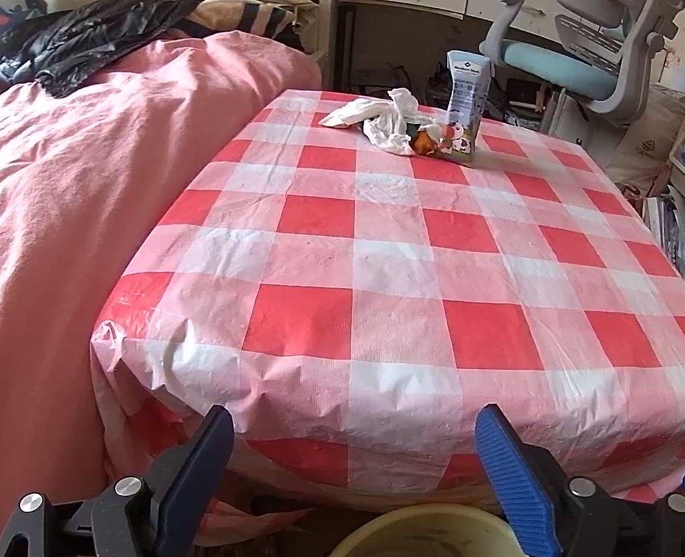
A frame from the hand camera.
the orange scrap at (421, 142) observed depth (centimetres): 39.1
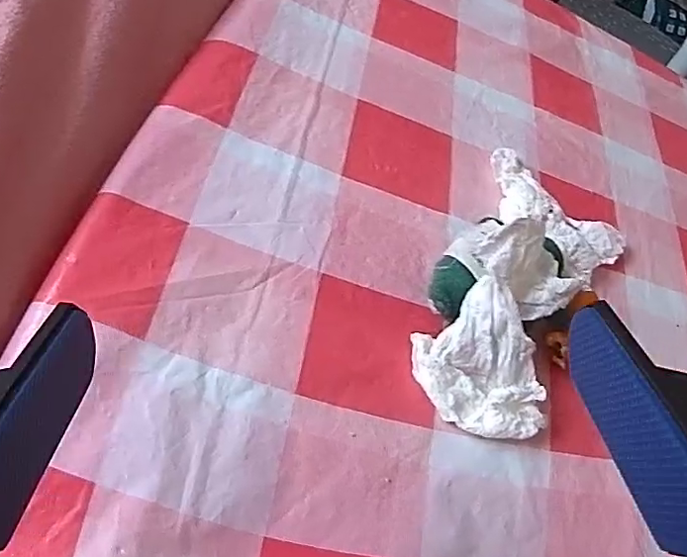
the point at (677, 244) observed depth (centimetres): 35.0
